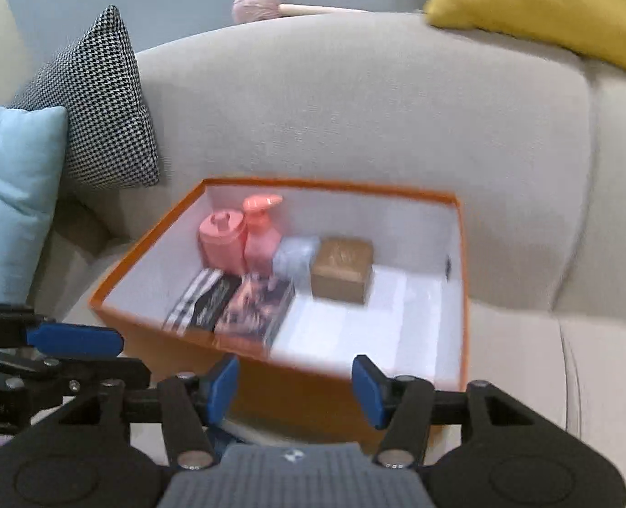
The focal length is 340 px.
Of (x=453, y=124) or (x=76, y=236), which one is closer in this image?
(x=453, y=124)

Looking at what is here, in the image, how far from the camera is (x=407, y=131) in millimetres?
290

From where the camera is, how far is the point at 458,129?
0.896ft

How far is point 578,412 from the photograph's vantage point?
19.8 centimetres

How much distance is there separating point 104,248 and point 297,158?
14.24 inches

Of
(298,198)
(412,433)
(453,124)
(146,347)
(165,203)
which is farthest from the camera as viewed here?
(165,203)

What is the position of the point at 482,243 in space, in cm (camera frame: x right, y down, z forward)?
(16.9, -1.3, 31.1)

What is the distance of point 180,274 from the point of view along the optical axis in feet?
1.119

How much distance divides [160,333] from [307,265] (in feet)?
0.514

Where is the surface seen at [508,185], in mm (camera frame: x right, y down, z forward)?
(180, -68, 275)

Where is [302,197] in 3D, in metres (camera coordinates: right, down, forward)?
(-0.010, -0.056, 0.334)

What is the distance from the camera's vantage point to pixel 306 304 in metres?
0.329

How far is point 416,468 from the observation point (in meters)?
0.051

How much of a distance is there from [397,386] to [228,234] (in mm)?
283

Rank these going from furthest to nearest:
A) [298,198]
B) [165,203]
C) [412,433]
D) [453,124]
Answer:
[165,203]
[298,198]
[453,124]
[412,433]

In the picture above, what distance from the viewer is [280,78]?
309 millimetres

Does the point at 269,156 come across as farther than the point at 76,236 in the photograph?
No

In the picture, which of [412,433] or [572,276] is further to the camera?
[572,276]

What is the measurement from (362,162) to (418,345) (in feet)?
0.577

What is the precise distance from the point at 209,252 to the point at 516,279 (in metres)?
0.332

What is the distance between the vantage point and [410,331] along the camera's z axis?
0.957 ft

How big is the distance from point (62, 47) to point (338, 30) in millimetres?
321

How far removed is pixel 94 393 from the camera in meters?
0.072
